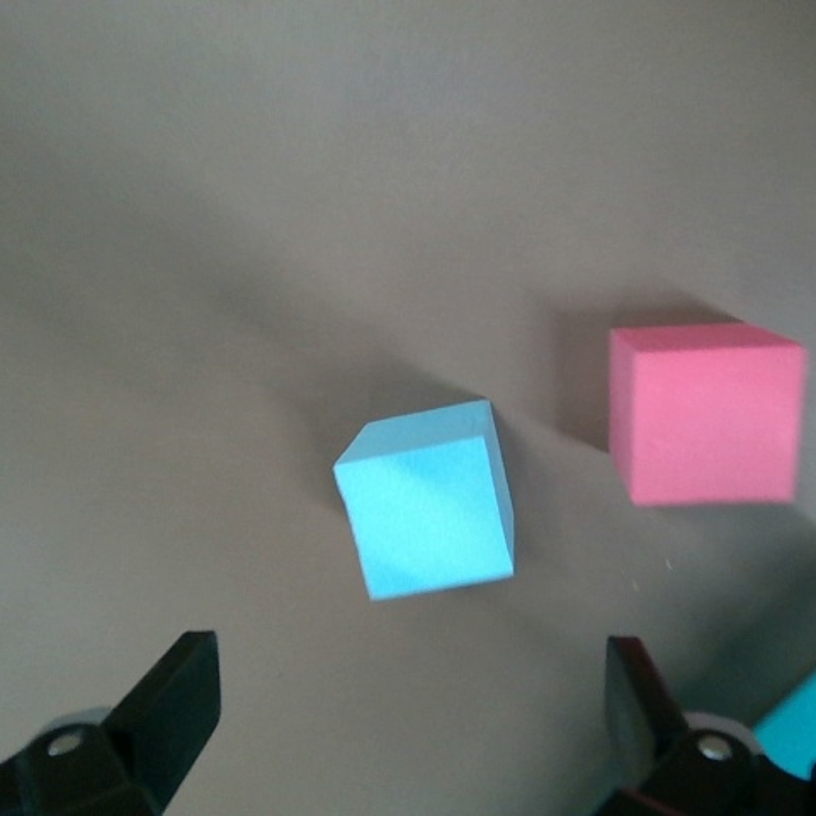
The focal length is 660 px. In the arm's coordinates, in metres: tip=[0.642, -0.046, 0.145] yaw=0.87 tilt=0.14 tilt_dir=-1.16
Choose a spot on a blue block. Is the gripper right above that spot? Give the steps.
Blue block: pixel (427, 497)
Going straight down, the gripper lands at: (445, 510)
Error right in the image ≈ -0.006 m
Error up in the image ≈ 0.005 m
Image right, in the arm's axes = (cos(yaw), sin(yaw)) = (cos(0.87), sin(0.87)) = (0.645, 0.764)
Image up, in the arm's axes = (-sin(yaw), cos(yaw)) = (-0.764, 0.645)
Move = error right · image right + error up · image up = -0.006 · (0.645, 0.764) + 0.005 · (-0.764, 0.645) = (-0.008, -0.001) m
New position = tip + move = (0.642, -0.046) + (-0.008, -0.001) = (0.634, -0.047) m
Distance to move = √((-0.008)² + (-0.001)²) = 0.008 m
Lined up (within 0.02 m)? 0.008 < 0.02, so yes
